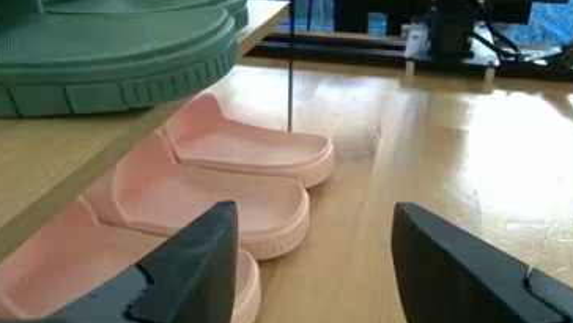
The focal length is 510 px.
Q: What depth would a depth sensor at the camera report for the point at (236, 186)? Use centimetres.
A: 40 centimeters
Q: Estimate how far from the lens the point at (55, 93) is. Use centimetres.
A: 21 centimeters
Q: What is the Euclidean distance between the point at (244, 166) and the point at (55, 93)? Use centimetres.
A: 22 centimeters
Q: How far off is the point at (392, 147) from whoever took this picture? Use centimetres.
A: 51 centimeters
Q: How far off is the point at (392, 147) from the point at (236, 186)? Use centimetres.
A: 18 centimeters
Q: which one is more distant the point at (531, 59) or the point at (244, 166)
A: the point at (531, 59)
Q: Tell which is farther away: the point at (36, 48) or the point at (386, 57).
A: the point at (386, 57)
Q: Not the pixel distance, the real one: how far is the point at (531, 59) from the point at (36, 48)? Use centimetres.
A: 64 centimeters
